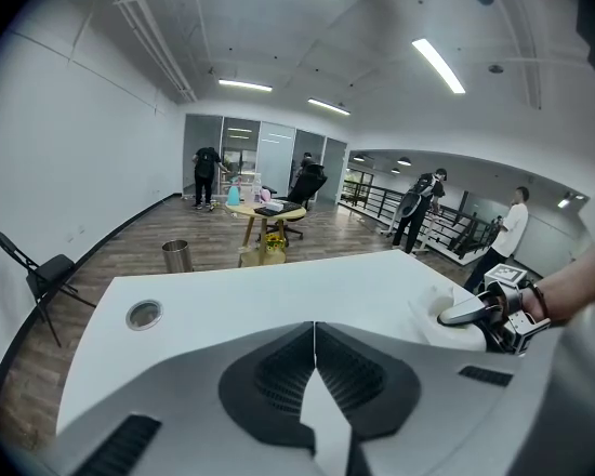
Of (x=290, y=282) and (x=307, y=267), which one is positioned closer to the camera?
(x=290, y=282)

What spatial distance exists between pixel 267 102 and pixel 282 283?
18.647 feet

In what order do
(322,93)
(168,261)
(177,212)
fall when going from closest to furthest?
(168,261)
(177,212)
(322,93)

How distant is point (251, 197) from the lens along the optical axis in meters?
1.08

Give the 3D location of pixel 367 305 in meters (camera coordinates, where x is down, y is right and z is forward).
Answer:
(0.147, 0.149, 0.316)

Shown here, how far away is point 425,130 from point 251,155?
4752 millimetres

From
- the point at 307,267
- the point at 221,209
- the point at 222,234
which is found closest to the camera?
the point at 307,267

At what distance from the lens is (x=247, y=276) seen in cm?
36.3

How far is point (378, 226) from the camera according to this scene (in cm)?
391.4

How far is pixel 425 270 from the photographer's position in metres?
0.47

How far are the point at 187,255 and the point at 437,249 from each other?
4.28 meters

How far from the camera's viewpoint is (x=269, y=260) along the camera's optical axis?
135.5 centimetres

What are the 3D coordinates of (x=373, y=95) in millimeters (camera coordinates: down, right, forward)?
(-4323, 2167, 3694)

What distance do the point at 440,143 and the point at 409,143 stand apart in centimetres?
84.1

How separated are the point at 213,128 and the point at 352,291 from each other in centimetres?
556.0

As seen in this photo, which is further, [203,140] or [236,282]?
[203,140]

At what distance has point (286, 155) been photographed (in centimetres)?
499.4

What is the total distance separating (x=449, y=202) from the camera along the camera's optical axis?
3.32 meters

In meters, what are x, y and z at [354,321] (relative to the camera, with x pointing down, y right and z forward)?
(0.159, 0.105, 0.274)

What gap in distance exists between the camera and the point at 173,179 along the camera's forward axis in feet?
13.27

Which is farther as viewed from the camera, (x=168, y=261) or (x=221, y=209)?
(x=221, y=209)

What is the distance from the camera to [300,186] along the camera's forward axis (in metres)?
1.87

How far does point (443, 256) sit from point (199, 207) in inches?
212.90
